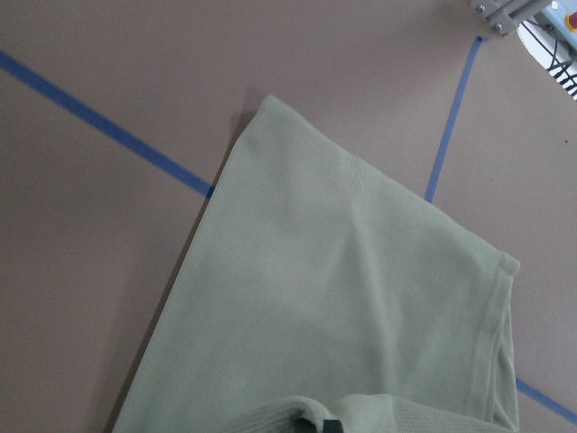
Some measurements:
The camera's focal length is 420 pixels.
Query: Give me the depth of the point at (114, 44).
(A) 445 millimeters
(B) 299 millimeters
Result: B
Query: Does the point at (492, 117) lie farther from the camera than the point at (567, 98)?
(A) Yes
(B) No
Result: B
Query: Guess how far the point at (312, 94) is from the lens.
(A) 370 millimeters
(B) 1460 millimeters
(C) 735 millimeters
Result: A
